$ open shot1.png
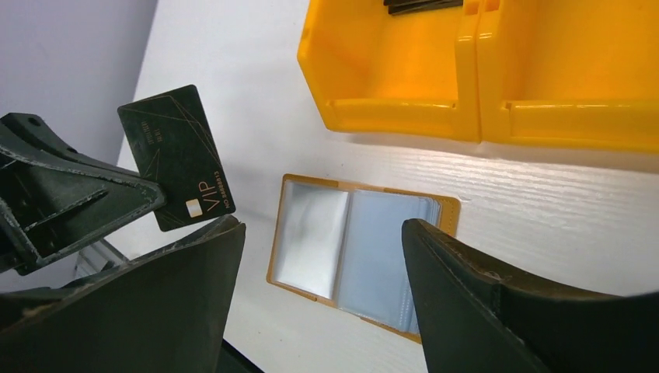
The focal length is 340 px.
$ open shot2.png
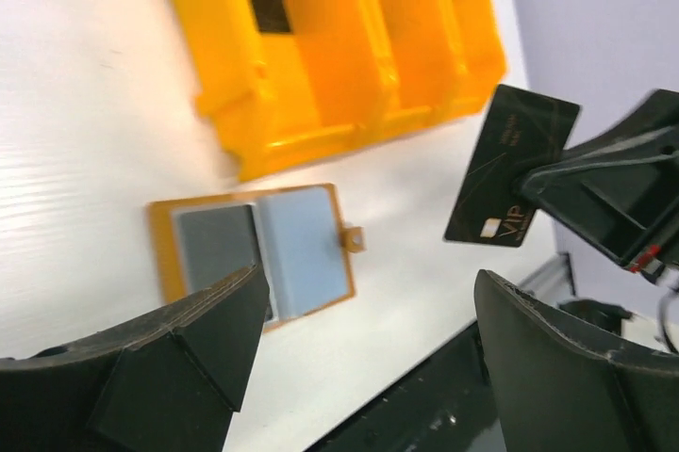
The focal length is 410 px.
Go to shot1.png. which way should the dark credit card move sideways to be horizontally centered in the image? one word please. Right
